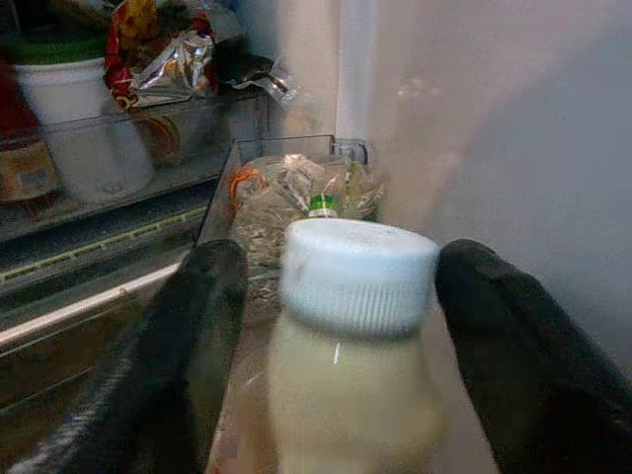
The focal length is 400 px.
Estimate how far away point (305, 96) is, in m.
0.434
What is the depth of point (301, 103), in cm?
44.3
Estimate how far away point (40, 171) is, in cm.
39.4
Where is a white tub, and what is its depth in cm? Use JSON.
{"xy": [84, 132], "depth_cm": 40.5}
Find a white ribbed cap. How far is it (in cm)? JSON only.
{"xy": [355, 286], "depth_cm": 8.2}
